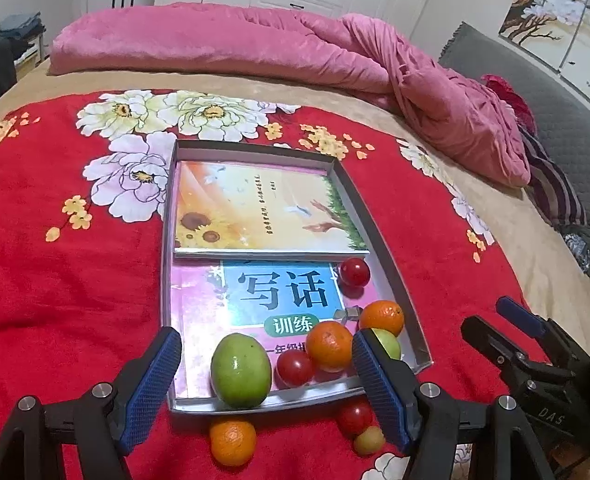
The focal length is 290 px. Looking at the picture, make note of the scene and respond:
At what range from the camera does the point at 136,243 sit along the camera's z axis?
0.241m

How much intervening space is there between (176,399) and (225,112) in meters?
0.421

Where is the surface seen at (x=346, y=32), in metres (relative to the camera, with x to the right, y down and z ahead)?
(0.212, -0.778, 0.857)

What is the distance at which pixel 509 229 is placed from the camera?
55.4 cm

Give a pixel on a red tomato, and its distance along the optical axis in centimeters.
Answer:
(295,367), 19.7 centimeters

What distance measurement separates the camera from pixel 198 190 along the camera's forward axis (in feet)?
0.985

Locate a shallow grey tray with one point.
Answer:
(167, 263)

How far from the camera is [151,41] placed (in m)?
0.488

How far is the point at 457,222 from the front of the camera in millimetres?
441

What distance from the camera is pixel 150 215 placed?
267 millimetres

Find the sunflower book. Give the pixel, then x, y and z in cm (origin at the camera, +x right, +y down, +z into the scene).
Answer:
[256, 208], at (-4.2, -3.5, 31.2)

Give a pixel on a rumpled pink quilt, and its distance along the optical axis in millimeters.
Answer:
(275, 44), 602 millimeters

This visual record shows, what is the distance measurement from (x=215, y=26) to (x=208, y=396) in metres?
0.786

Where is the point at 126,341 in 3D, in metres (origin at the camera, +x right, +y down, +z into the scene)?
(-0.131, 0.079, 0.186)

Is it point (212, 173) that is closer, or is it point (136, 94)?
point (212, 173)

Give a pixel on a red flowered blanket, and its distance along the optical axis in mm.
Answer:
(33, 273), 178 mm

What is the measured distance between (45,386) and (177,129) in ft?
1.182

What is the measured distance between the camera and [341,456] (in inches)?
7.21

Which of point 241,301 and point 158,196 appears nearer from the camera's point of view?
point 241,301

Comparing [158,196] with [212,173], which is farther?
[212,173]

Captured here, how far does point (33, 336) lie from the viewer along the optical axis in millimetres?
154

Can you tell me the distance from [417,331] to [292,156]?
27.0 cm
